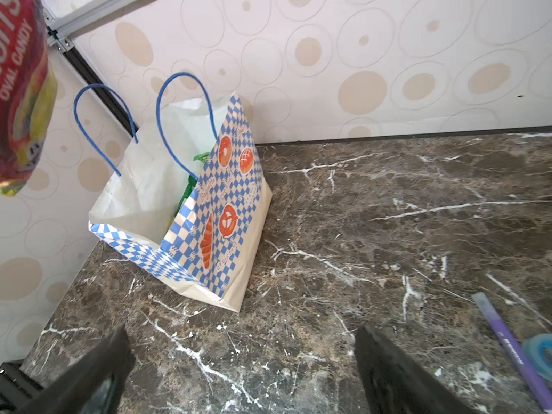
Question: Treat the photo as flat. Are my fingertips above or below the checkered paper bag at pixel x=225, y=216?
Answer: below

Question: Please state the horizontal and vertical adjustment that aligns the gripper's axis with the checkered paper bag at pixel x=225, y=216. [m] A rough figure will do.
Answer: left 0.03 metres / down 0.10 metres

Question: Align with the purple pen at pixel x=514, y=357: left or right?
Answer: right

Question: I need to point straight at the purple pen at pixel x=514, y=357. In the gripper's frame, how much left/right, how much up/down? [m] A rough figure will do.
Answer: right 0.35 metres / down 0.21 metres

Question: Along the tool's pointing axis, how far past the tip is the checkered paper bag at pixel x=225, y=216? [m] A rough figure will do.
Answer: 0.28 metres

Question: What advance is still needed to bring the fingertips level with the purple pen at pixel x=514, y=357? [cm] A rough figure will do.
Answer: 13 centimetres

